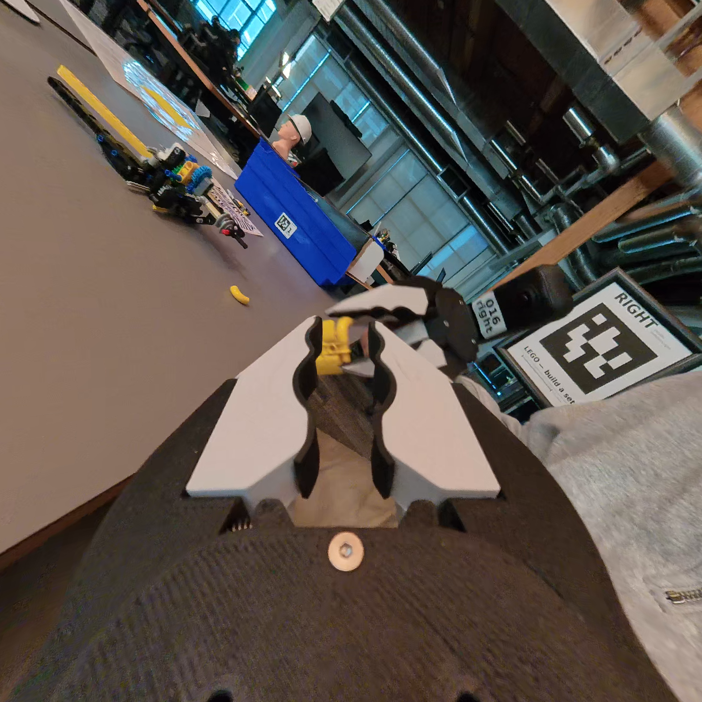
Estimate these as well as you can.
- the point at <442, 433> or the point at <498, 117> nearer to camera
= point at <442, 433>
- is the point at <626, 312> further away than 1000 mm from cam
(Y/N)
= N
- Is the point at <476, 683> in front of the point at <446, 67>, as seen from the camera? (Y/N)
= Y
- From where the camera stands, is the point at <177, 316> or the point at <431, 575> closer?
= point at <431, 575>
- What distance is there between the point at <476, 683> and the point at <626, 312> (millimeters)? Number only.
= 852
- Distance of the point at <442, 433> relative to the point at <177, 316> (millimeters)? Number only.
= 207
- From the point at <431, 575>, how far is the point at <498, 117> (millimeters)? Number only.
= 5394
